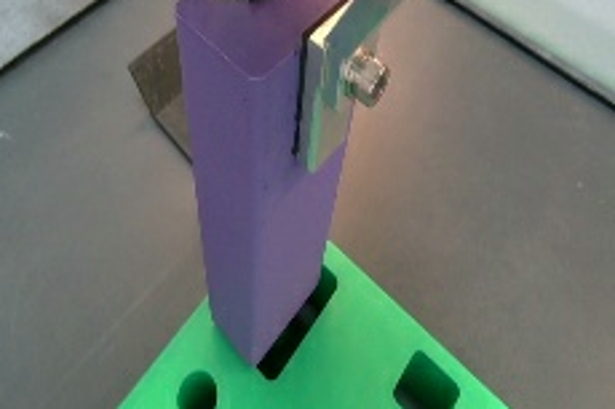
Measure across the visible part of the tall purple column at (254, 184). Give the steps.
True size ≈ 14.2 cm
Endpoints: (246, 359), (264, 1)
Size in the image = √((264 - 246)² + (359 - 1)²) = 358 px
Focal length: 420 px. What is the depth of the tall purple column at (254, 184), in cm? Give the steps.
Depth = focal length × true size / size in the image = 420 × 14.2 / 358 = 16.7 cm
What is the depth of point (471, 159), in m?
0.347
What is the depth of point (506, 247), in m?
0.311
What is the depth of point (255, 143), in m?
0.126
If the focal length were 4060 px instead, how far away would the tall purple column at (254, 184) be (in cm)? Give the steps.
Depth = focal length × true size / size in the image = 4060 × 14.2 / 358 = 161.0 cm
